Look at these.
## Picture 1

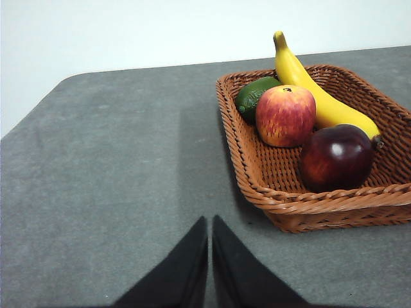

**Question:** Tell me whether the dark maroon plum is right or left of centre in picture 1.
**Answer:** right

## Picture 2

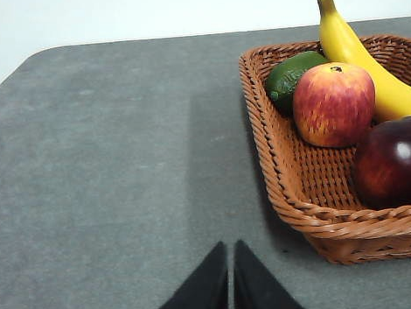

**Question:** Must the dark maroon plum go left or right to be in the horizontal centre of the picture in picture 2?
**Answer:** left

